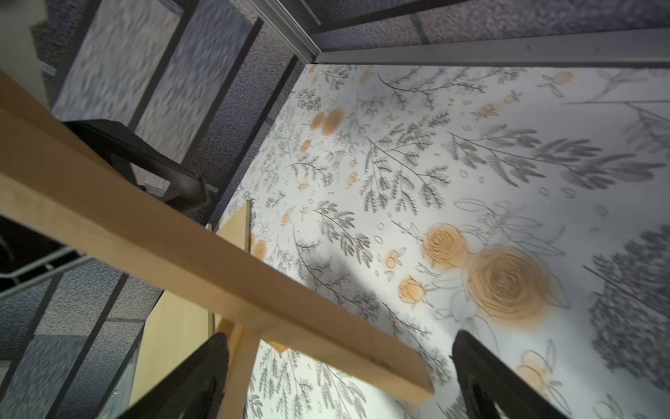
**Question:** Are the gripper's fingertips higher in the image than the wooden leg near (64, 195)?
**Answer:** No

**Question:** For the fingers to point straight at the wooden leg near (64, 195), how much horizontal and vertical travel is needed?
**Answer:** Left 8.5 centimetres, up 6.0 centimetres

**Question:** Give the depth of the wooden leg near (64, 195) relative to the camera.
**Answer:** 7.1 centimetres

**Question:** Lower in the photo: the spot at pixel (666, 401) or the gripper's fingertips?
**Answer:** The spot at pixel (666, 401)

